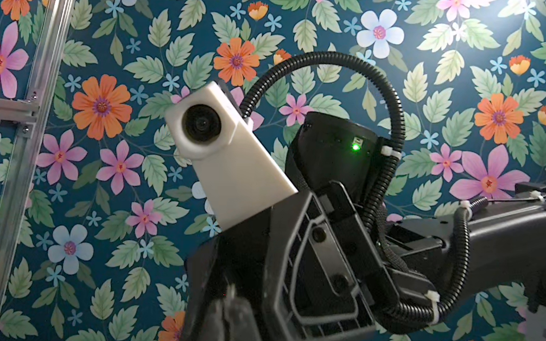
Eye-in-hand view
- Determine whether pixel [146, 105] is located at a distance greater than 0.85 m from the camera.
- no
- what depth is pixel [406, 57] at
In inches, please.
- Depth: 27.1 in.
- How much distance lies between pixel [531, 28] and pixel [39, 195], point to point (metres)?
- 0.970 m or so.
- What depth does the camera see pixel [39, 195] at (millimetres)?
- 672 mm from the camera.
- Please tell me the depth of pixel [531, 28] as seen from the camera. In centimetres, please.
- About 69.5 cm from the camera.
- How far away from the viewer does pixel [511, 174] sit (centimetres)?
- Roughly 72.0 cm from the viewpoint.
